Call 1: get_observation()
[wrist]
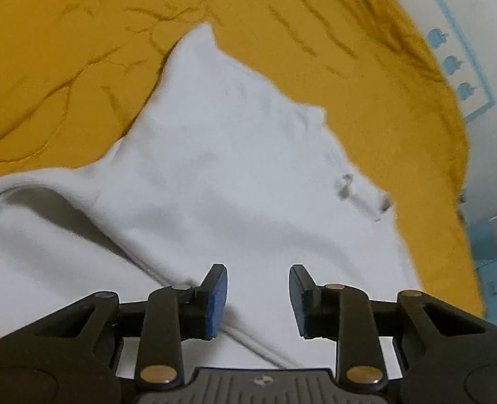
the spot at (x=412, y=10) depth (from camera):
1.58 metres
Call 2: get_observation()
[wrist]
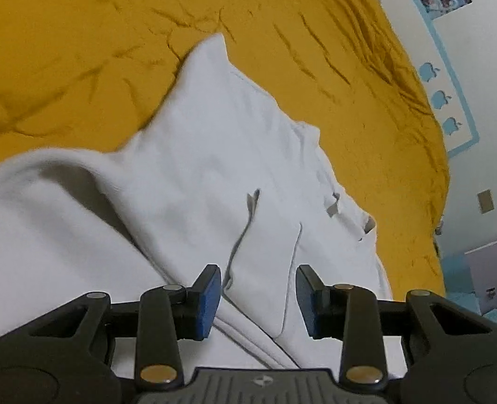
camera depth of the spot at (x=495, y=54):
1.55 metres
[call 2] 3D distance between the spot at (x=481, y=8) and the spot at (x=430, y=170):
1.06 metres
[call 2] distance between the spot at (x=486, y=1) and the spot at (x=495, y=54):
0.32 metres
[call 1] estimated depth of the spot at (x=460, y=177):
1.47 metres
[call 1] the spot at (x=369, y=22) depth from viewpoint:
1.28 metres
